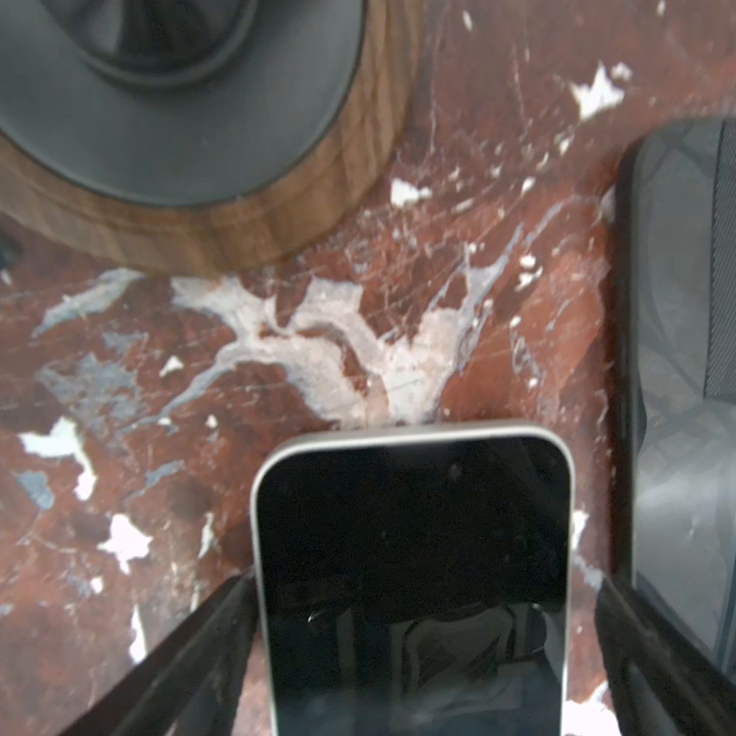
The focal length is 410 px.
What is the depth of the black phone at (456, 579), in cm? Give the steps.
Real size ≈ 7.3 cm
Edge pixels: (256, 579), (568, 579)
Size in the image = 568 - 256 = 312 px
Distance = focal length · real size / size in the image = 410 · 7.3 / 312 = 9.6 cm
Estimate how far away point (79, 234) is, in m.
0.08
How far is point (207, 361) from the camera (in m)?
0.09
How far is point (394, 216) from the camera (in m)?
0.09
